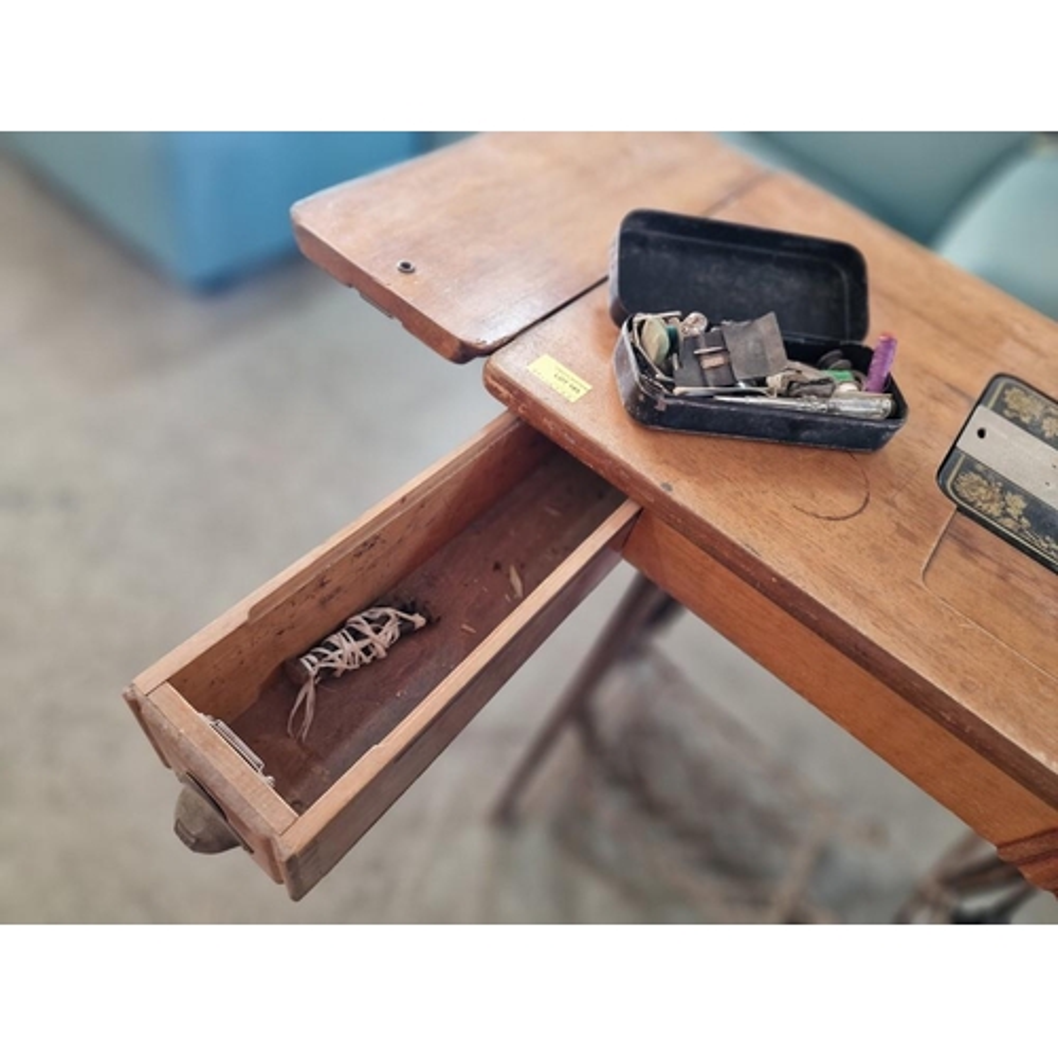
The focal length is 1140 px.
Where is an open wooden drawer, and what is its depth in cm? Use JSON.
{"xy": [409, 699], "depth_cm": 57.1}
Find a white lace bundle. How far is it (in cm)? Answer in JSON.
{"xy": [348, 654], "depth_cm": 56.3}
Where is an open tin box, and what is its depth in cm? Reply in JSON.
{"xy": [739, 295], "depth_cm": 64.7}
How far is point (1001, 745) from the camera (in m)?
0.50
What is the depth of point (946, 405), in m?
0.62
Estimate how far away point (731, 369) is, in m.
0.57
